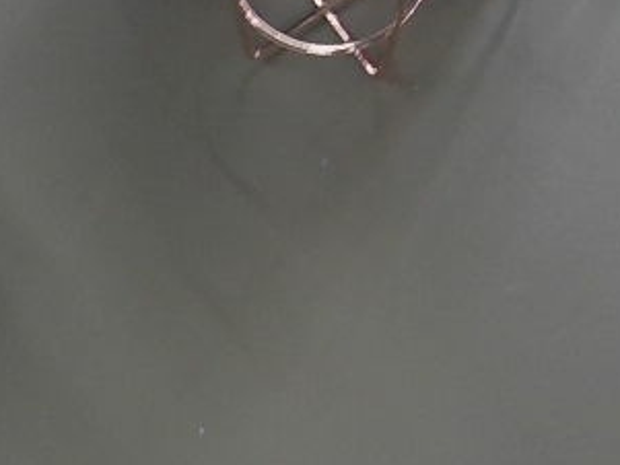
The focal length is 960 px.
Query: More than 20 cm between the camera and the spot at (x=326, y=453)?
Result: Yes
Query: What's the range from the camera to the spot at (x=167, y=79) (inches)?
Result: 17.5 in
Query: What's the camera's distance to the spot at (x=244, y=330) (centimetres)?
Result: 42.5 cm
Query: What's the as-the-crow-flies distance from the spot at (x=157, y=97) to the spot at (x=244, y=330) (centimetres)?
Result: 11.6 cm
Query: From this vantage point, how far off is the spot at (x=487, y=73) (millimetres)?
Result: 444 mm
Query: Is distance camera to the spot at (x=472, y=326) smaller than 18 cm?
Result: No
